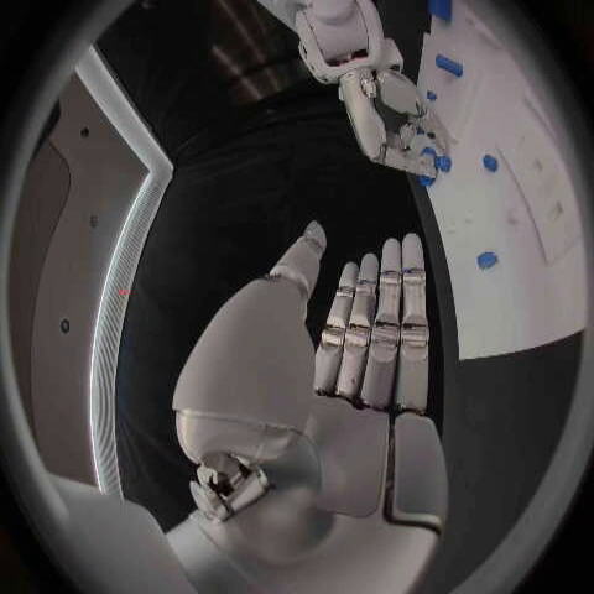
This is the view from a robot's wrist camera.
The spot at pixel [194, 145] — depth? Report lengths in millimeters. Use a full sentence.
The spot at pixel [194, 145] lies at roughly 1136 mm from the camera.

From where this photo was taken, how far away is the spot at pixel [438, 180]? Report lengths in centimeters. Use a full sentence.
The range from the camera to the spot at pixel [438, 180] is 19.7 cm.

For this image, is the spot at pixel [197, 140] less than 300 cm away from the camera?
Yes

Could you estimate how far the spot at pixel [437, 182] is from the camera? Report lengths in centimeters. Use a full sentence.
The spot at pixel [437, 182] sits 20.2 cm from the camera.

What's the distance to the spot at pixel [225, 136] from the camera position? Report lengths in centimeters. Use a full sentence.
The spot at pixel [225, 136] appears at a camera distance of 114.8 cm.

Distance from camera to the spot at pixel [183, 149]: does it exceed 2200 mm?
No

